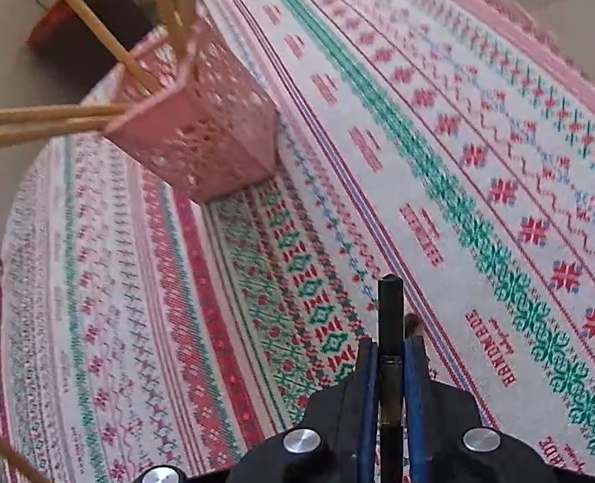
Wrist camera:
1. Is the separation between the spot at pixel x=477, y=144 and the camera under 0.2 m?
(A) No
(B) Yes
A
2. Tell me how far into the scene the spot at pixel x=207, y=147 sits, measured from the camera.
(A) 0.279 m
(B) 0.027 m
(C) 0.059 m
(D) 0.128 m
A
3. Estimate the camera's range to the spot at pixel x=288, y=380.
(A) 0.246 m
(B) 0.125 m
(C) 0.175 m
A
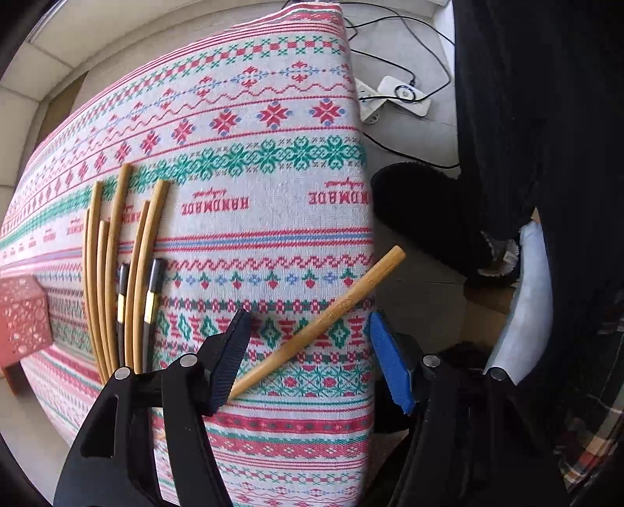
4. Is the separation between the patterned tablecloth near x=249, y=117 and the camera under 0.05 m?
(A) Yes
(B) No
B
5. Tell me how far into the scene the single bamboo chopstick near x=322, y=319 sits, measured from the camera.
(A) 0.112 m
(B) 0.186 m
A
6. Estimate the camera's range to the spot at pixel x=451, y=310.
(A) 0.366 m
(B) 0.250 m
(C) 0.116 m
(D) 0.171 m
A
